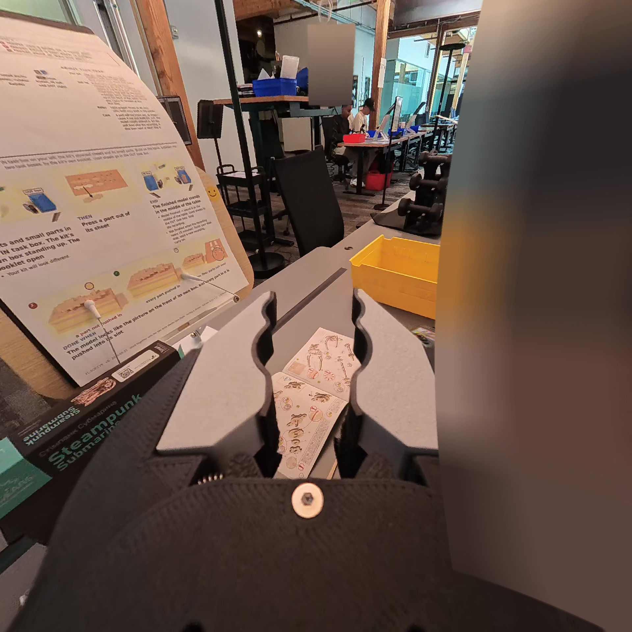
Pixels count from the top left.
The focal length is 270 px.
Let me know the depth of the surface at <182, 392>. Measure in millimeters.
77 mm.

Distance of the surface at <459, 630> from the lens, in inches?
1.4 in.

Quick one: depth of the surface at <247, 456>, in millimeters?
61 mm.

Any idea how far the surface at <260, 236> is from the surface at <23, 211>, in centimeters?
199.0 cm.

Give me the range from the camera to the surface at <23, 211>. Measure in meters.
0.280 m.

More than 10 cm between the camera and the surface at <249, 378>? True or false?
False.

